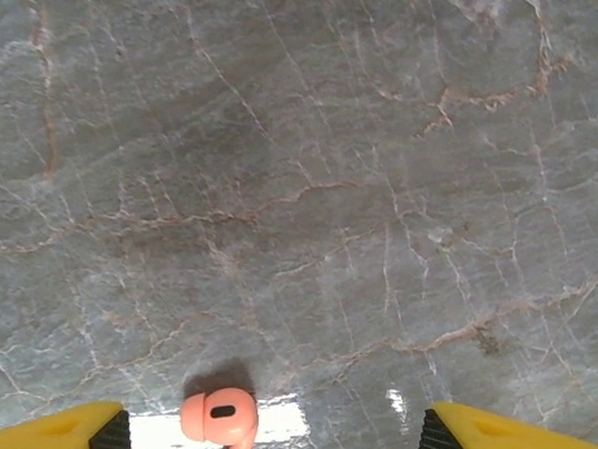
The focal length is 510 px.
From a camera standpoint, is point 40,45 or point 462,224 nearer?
point 40,45

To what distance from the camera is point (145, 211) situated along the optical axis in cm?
13.6

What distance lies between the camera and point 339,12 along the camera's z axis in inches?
5.42

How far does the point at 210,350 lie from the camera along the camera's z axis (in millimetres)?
145

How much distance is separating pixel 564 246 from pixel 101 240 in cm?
13.8

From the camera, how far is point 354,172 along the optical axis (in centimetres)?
14.5

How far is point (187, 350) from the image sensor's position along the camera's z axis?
144mm

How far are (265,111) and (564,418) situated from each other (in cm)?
13.8

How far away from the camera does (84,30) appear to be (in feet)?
0.418

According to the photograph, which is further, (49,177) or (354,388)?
(354,388)

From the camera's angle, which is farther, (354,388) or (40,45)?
(354,388)

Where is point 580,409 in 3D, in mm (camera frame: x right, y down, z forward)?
(93, 61, 169)

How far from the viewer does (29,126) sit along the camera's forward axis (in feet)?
0.421

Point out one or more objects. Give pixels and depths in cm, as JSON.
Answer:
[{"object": "stone table", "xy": [269, 123], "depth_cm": 13.9}, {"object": "loose pink earbud", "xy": [221, 425], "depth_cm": 13.4}]

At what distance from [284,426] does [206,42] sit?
11.3 centimetres

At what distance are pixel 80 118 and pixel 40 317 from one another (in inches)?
2.19

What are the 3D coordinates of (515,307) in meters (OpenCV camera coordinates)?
(0.067, 0.026, 0.159)

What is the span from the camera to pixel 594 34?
0.495 feet
